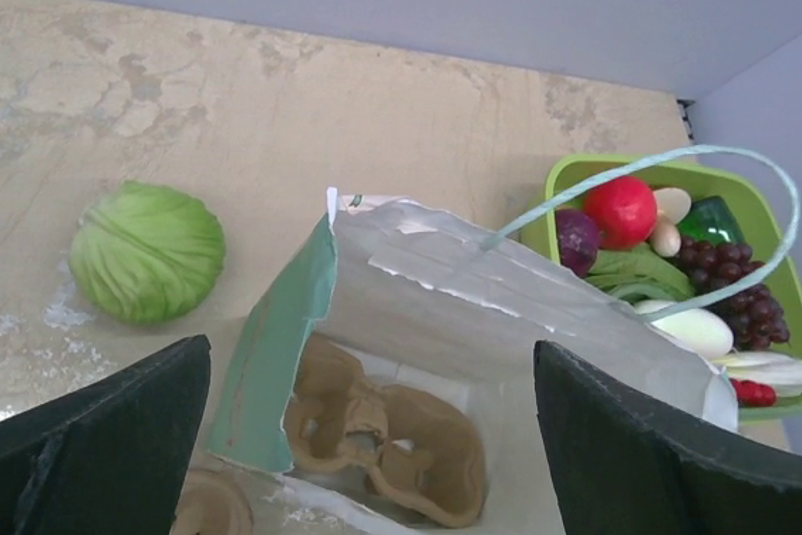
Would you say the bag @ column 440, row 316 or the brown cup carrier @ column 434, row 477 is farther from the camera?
brown cup carrier
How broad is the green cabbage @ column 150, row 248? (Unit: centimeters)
9.5
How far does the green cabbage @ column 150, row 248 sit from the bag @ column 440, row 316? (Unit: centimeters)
19.3
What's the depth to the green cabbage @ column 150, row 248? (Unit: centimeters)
35.8
